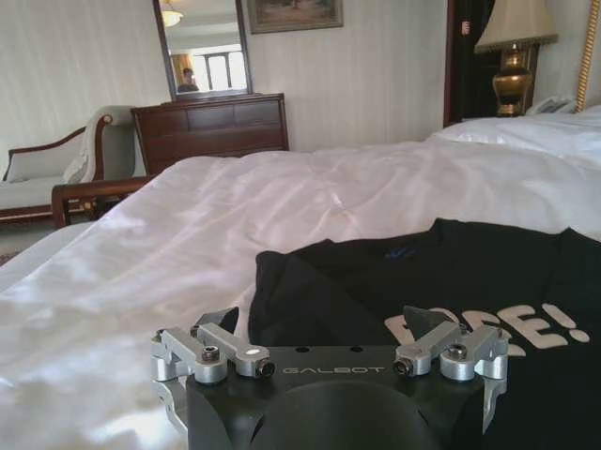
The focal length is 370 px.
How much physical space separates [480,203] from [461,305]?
0.35 meters

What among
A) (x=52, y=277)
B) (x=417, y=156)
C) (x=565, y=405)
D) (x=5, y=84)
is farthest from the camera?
(x=5, y=84)

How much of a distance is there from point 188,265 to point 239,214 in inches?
9.08

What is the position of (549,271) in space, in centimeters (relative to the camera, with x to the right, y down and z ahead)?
(27.9, 4.6, 41.5)

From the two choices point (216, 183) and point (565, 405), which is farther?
point (216, 183)

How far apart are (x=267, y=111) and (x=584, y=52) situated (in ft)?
6.64

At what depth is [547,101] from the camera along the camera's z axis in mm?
2041

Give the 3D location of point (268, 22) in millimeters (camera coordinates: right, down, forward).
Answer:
(-292, -1763, 3118)

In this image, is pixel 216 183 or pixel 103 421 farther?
pixel 216 183

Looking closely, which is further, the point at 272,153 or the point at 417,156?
the point at 272,153

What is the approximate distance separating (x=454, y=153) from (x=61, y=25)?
10.879 feet

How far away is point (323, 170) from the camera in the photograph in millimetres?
1044

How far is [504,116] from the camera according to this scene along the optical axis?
2321 millimetres

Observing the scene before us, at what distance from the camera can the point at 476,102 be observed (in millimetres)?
3393

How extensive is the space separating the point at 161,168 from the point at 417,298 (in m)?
2.91

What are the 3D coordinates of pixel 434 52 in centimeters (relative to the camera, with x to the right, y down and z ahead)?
(121.4, -163.8, 338.7)

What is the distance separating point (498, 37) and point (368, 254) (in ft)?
7.43

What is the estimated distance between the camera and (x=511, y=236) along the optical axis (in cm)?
50.2

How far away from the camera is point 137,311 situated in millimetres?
388

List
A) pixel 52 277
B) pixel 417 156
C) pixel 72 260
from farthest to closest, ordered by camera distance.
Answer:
pixel 417 156 > pixel 72 260 > pixel 52 277

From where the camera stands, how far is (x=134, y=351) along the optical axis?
313mm

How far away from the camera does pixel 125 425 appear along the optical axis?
0.829 feet

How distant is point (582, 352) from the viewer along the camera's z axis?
0.30 meters
